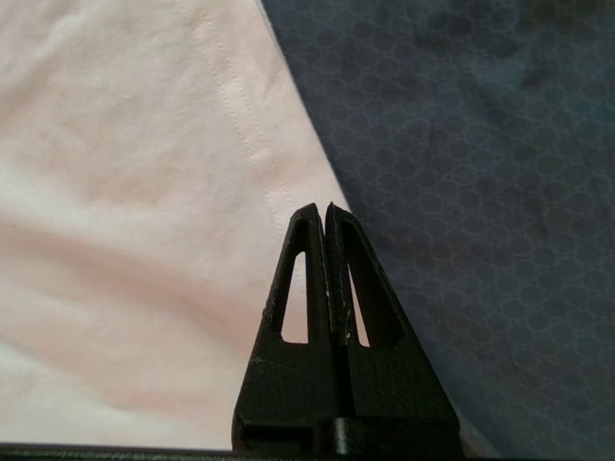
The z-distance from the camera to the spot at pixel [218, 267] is 0.146 m.
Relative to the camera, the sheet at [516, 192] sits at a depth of 0.144 m.
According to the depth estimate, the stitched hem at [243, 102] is 0.146 m from the camera.
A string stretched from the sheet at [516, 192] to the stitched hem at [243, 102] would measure 0.099 m.
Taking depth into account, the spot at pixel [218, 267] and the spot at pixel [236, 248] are 0.010 m apart.
